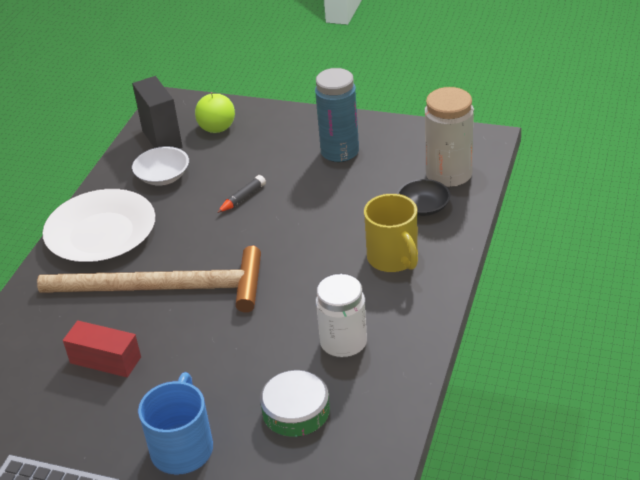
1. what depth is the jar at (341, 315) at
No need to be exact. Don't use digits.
one hundred forty-one centimetres
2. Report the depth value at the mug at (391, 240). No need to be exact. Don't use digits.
one hundred fifty-five centimetres
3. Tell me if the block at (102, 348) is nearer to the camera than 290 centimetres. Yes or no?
yes
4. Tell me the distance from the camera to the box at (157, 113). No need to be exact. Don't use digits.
one hundred seventy-nine centimetres
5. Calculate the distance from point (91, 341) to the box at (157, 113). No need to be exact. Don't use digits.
forty-seven centimetres
